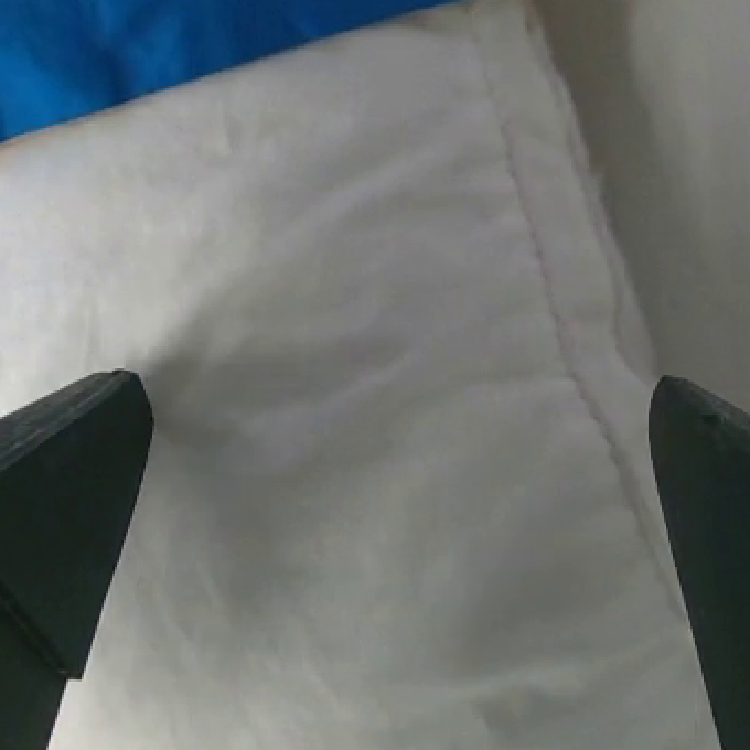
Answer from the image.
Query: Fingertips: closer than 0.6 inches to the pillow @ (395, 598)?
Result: no
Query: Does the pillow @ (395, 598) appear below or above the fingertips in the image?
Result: below
